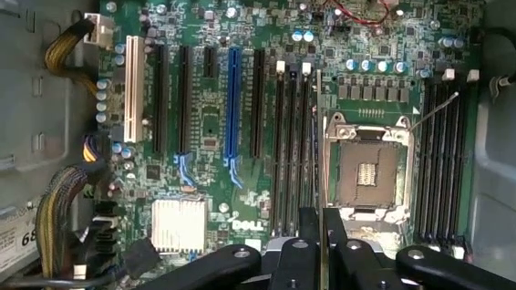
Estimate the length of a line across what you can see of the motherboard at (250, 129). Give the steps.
Real size ≈ 31.1 cm
Edges: (107, 137), (474, 118)
Size in the image = √((474 − 107)² + (137 − 118)²) = 367 px
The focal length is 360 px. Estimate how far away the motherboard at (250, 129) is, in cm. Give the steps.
Distance from the camera = focal length × real size / size in the image = 360 × 31.1 / 367 = 30.5 cm
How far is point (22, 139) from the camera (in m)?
0.231
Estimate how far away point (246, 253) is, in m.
0.105
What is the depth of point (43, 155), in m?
0.251
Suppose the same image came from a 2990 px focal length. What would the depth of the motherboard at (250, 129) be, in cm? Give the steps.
Distance from the camera = focal length × real size / size in the image = 2990 × 31.1 / 367 = 253.4 cm
